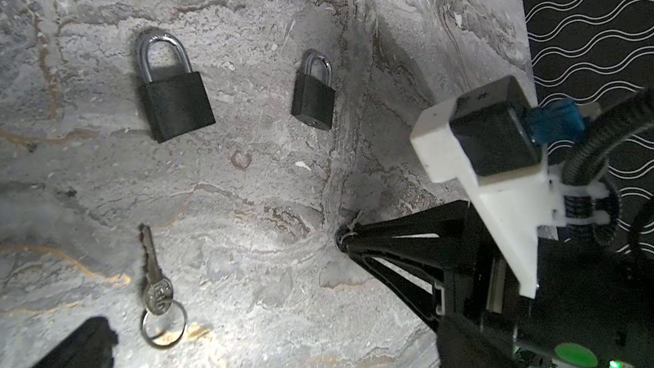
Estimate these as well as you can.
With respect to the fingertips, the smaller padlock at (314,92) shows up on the right side of the frame.
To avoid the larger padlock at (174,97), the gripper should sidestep right.
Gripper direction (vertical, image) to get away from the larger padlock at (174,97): down.
